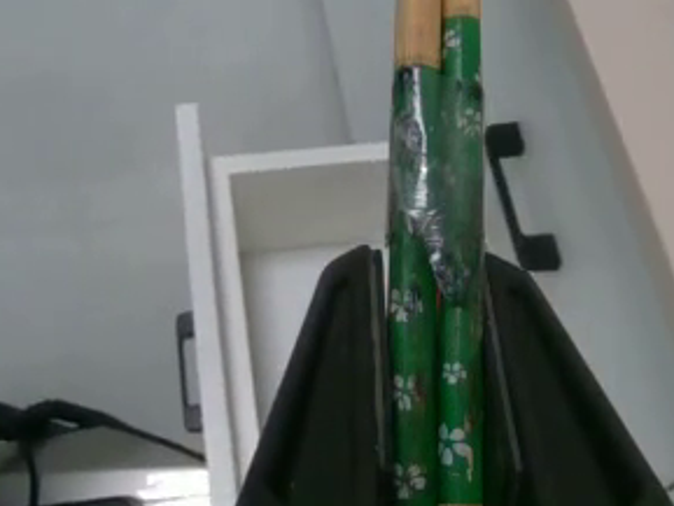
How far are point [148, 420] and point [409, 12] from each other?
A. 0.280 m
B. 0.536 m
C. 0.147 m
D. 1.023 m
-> D
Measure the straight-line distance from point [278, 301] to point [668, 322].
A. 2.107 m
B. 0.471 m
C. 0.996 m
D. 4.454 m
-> B
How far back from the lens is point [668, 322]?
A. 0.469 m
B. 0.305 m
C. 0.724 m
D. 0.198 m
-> B
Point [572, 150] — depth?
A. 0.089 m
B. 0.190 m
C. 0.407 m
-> C
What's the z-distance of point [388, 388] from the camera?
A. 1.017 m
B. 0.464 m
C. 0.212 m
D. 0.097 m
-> D
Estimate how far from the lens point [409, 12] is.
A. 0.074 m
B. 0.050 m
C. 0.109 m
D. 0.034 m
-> C
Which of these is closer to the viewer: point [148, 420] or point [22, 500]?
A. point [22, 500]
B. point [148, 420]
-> A
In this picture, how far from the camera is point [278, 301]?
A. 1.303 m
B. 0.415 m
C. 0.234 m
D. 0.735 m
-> D
